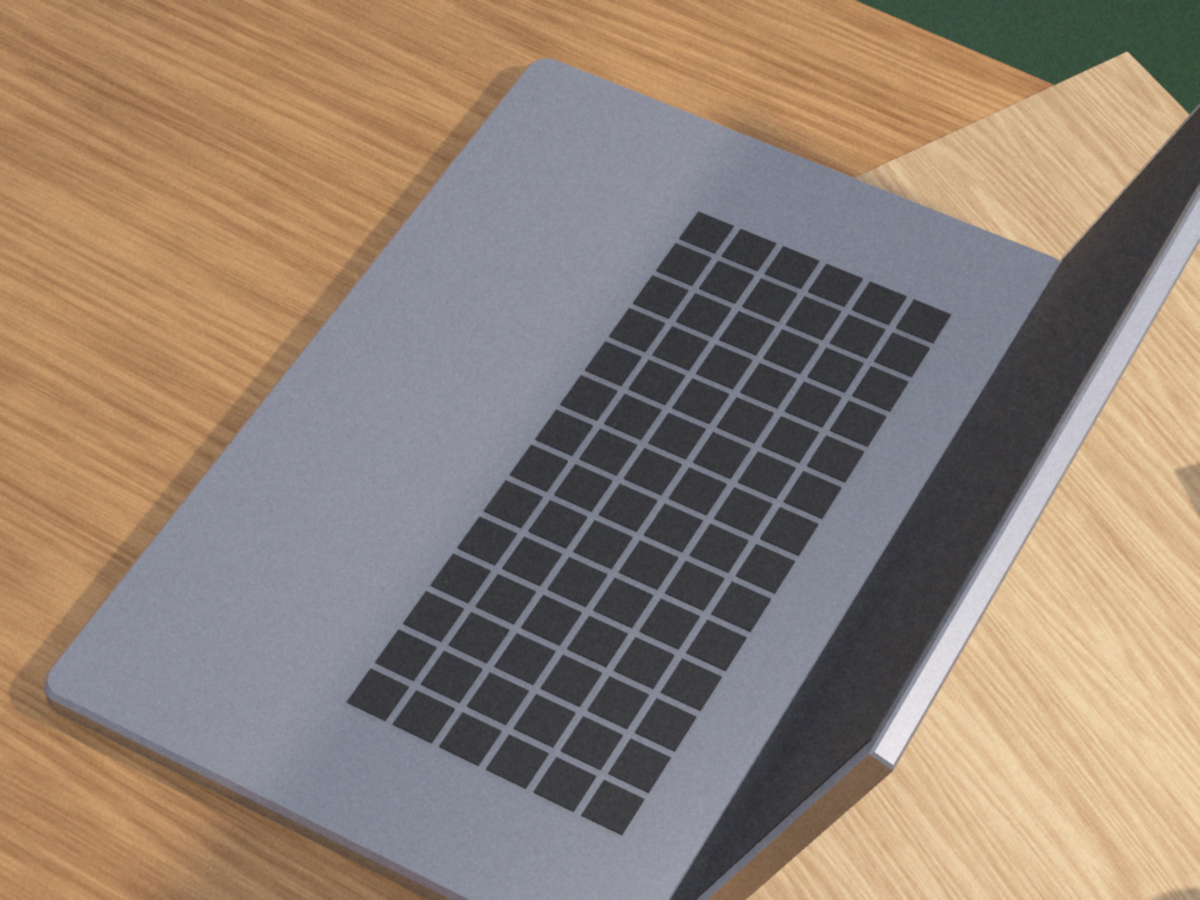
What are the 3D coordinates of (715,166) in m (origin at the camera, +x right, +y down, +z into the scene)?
(0.047, -0.114, 1.212)

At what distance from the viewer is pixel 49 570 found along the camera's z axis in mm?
1113

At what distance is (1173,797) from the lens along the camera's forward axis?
41.17 inches

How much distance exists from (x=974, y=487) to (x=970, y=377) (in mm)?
188

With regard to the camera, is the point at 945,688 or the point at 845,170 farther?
the point at 845,170

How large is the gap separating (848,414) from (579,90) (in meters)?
0.199

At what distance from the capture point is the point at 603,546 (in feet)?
3.601

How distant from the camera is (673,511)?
3.631 feet

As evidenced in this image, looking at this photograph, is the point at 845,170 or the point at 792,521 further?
the point at 845,170

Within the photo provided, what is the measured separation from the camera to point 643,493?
1113 mm

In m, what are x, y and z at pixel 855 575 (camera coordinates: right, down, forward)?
(0.093, 0.046, 1.090)

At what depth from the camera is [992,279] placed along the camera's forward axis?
1.174 metres

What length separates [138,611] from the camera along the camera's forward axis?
3.556ft

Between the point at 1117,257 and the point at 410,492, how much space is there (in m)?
0.279

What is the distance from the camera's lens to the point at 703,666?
1.067 m

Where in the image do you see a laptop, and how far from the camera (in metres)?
[621,506], 1.108 metres

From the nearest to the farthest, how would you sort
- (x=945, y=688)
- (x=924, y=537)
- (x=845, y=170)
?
1. (x=924, y=537)
2. (x=945, y=688)
3. (x=845, y=170)

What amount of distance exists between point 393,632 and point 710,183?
246 mm
